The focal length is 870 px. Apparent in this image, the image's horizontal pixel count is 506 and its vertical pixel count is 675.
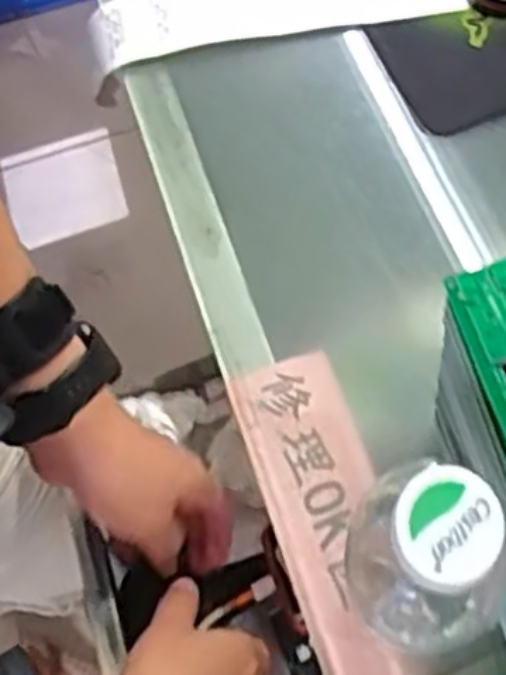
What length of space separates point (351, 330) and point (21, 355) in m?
0.217

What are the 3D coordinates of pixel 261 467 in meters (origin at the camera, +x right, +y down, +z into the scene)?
(0.007, 0.068, 0.508)

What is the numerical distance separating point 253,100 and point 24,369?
24.4cm

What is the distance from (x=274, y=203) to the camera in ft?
1.904

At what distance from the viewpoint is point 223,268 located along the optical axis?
54.5 centimetres

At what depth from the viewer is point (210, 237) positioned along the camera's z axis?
0.552 m

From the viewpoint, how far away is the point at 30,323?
1.416ft

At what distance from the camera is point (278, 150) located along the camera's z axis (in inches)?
22.60

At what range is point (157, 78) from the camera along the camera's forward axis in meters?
0.591

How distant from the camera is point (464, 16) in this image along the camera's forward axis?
0.570 meters

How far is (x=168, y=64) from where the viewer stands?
0.591 metres

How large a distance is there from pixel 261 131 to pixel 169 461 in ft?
0.718

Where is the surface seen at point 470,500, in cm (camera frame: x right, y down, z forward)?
(6.2, 4.5, 25.8)

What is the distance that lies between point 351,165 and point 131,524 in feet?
0.803

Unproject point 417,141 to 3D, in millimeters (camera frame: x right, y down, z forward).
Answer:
(107, -127, 553)

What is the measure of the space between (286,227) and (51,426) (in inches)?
7.94

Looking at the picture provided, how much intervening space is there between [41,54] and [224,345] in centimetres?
132.8

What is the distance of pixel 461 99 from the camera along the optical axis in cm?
56.4
